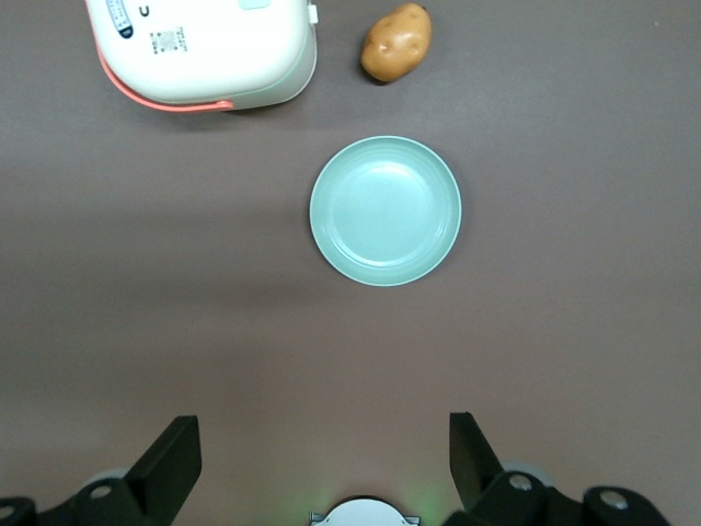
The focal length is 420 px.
### How far does the rice cooker seen at (203, 49) lie from the point of view of this shot? [meters] Format: JSON
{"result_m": 0.367}

### How much farther from the viewer is the spot at (34, 370) than the spot at (395, 63)? [meters] Format: JSON
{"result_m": 0.161}

### Which sits closer to the camera, the spot at (675, 441) or the potato seen at (397, 44), in this frame? Format: JSON
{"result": "potato seen at (397, 44)"}

### camera distance: the spot at (209, 132) less than the spot at (397, 389)? Format: JSON
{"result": true}

### Camera distance of the spot at (469, 105)? [meters] Format: JSON
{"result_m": 0.547}

### how far away is the spot at (653, 426) from the camera in this shot
[meters] Format: JSON
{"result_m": 0.658}

### How far would I have to move to get from the spot at (209, 132) to the spot at (653, 426) in a straight line? [meters] Format: JSON
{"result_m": 0.798}

